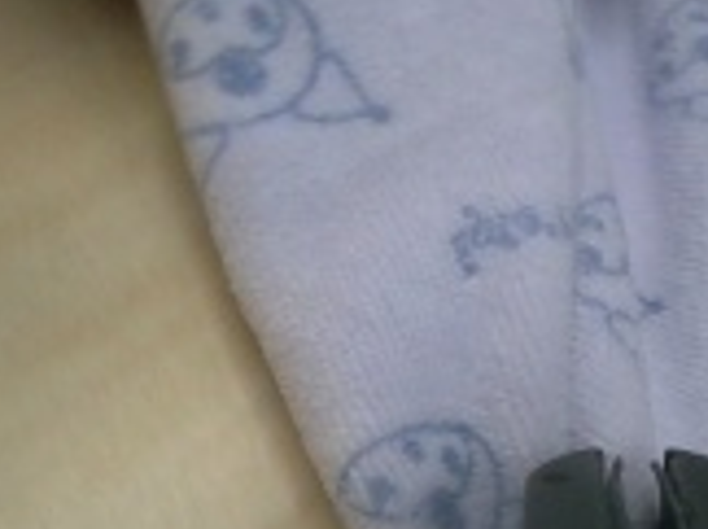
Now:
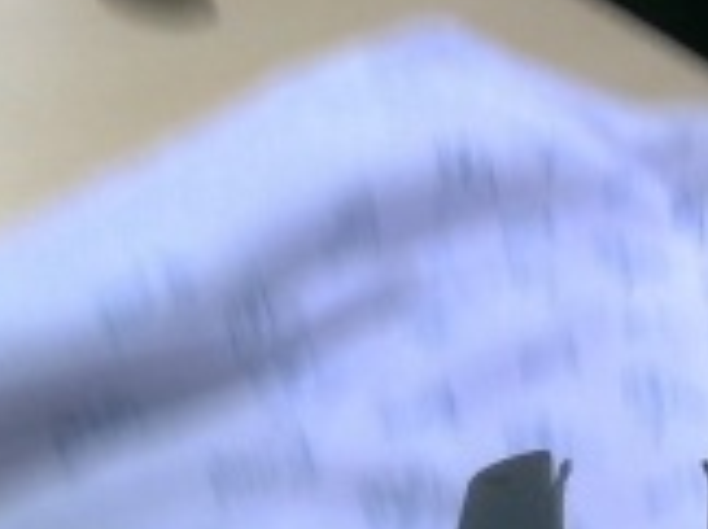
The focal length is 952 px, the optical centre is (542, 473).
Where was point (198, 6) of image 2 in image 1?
out of view
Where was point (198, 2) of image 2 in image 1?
out of view
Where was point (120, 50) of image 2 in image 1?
out of view
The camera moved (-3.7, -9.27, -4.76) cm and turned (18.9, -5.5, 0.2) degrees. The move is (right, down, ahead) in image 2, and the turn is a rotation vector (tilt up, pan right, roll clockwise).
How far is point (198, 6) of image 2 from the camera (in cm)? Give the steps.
In image 1: out of view, so can't triangulate
Depth by eye: about 40.3 cm
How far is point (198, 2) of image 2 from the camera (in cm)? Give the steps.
In image 1: out of view, so can't triangulate
Depth by eye: about 40.5 cm
